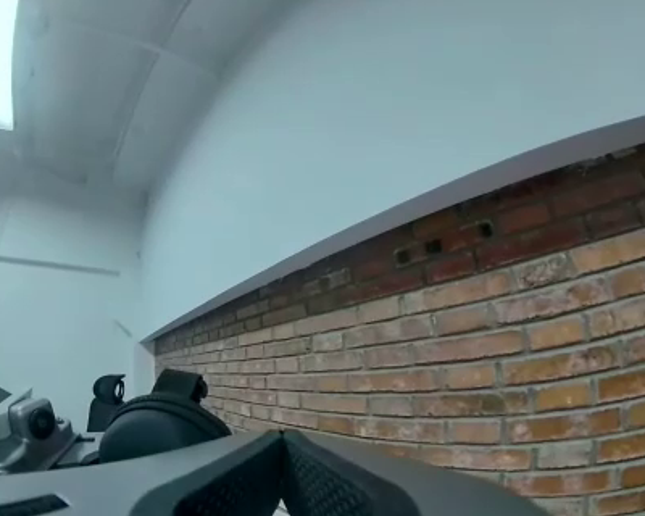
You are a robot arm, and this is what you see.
How far off is the surface at 337,249 from whoever took this picture in metres? 0.653 m
Quick one: depth of the surface at 260,141 in metres? 0.889 m
What is the depth value of the surface at 484,153 in metres? 0.397 m
What's the depth of the surface at 449,150 in this frame in metres? 0.441 m
nearer the camera? the surface at 352,294 or the surface at 457,115 the surface at 457,115
Camera distance of the surface at 381,249 in metres? 0.642 m
